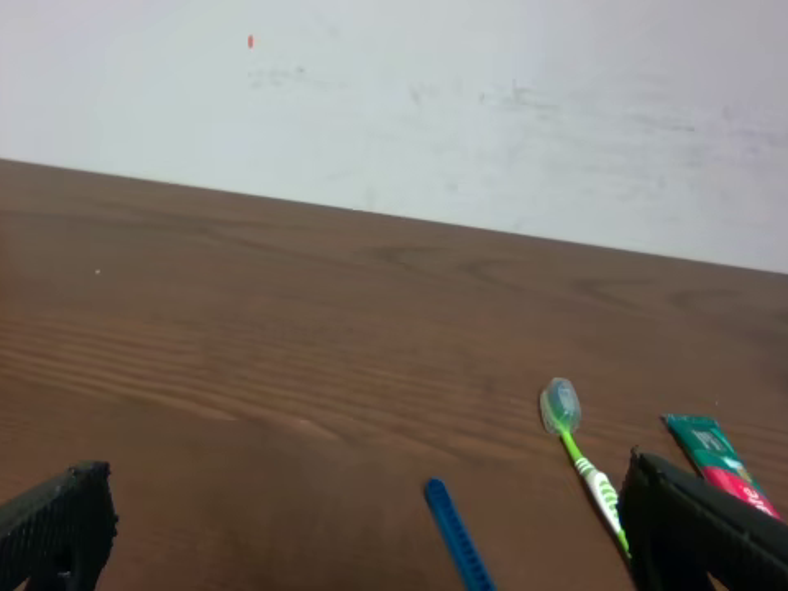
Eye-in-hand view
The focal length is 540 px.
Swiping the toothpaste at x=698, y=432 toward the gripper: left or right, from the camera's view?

left

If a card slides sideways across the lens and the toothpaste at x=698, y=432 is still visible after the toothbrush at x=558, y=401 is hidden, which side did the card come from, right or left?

left

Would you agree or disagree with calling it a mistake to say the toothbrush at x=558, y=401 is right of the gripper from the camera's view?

disagree

